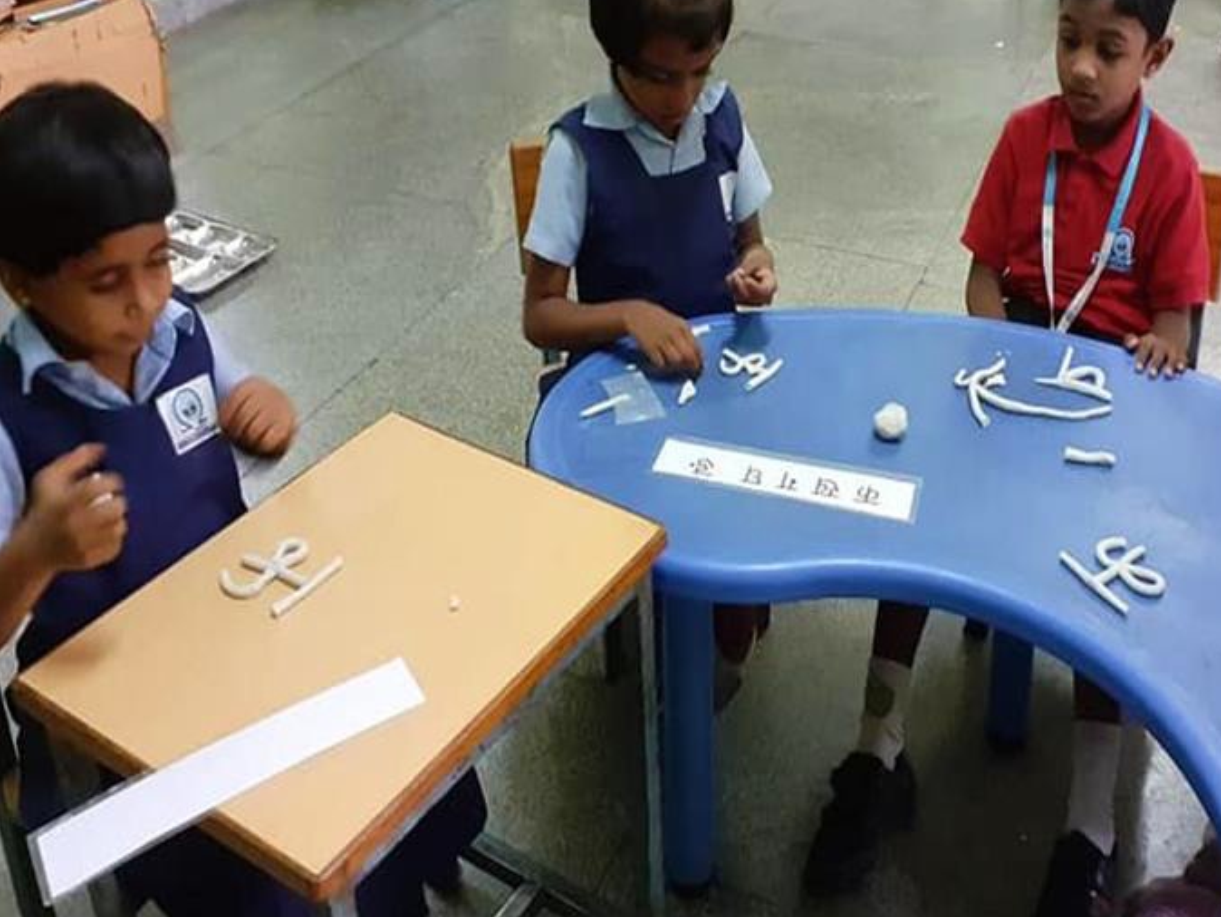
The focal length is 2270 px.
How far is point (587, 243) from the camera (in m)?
2.305
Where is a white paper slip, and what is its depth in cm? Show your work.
Position in the image: (214, 776)
Edges: (37, 867), (410, 675)
Apparent span = sqrt((410 - 37)^2 + (867 - 675)^2) = 420 px
Real span ≈ 31.1 cm
Distance = focal length * real span / apparent span = 2270 * 31.1 / 420 = 168.1 cm
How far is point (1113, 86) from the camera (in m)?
2.280
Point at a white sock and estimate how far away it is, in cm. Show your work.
Position in the image: (1095, 783)
Edges: (1093, 843), (1096, 722)
Apparent span = sqrt((1096 - 1093)^2 + (843 - 722)^2) = 121 px
Real span ≈ 12.1 cm
Distance = focal length * real span / apparent span = 2270 * 12.1 / 121 = 227.0 cm
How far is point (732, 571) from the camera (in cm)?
193.1
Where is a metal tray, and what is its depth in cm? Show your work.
Position in the image: (212, 252)
Edges: (173, 249), (270, 254)
Apparent span = sqrt((270 - 173)^2 + (254 - 249)^2) = 97 px
Real span ≈ 14.8 cm
Distance = focal length * real span / apparent span = 2270 * 14.8 / 97 = 346.4 cm
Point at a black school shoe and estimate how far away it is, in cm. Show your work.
Position in the image: (859, 821)
Edges: (816, 896), (901, 752)
Apparent span = sqrt((901 - 816)^2 + (896 - 752)^2) = 167 px
Real span ≈ 17.2 cm
Distance = focal length * real span / apparent span = 2270 * 17.2 / 167 = 233.8 cm
